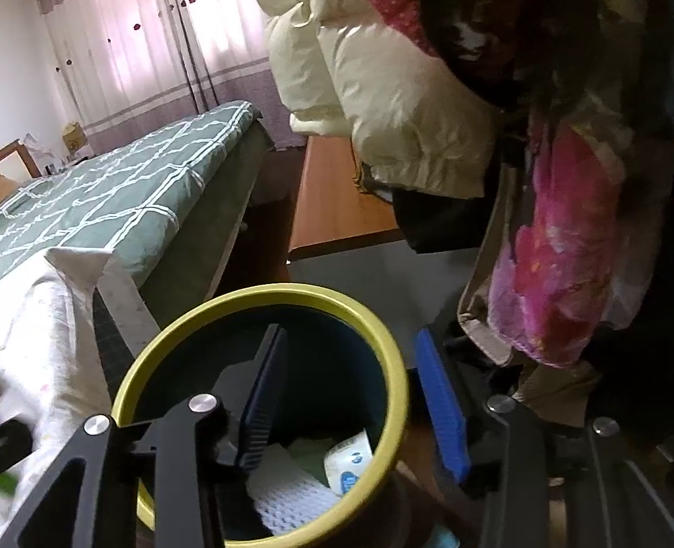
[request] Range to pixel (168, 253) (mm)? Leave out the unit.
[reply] 967
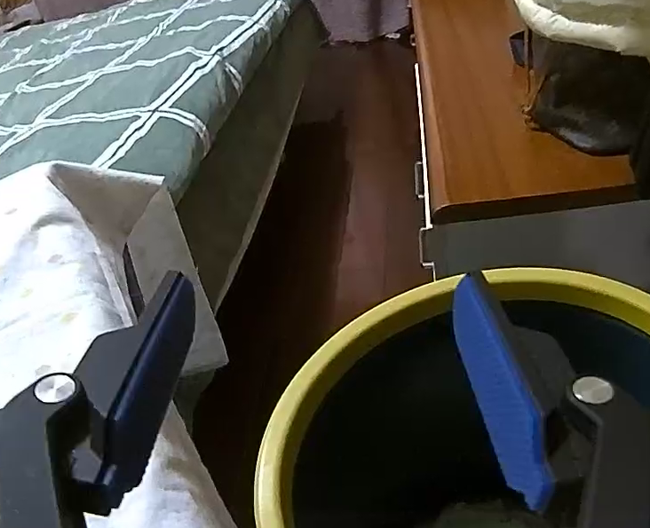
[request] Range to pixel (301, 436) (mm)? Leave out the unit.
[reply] 262
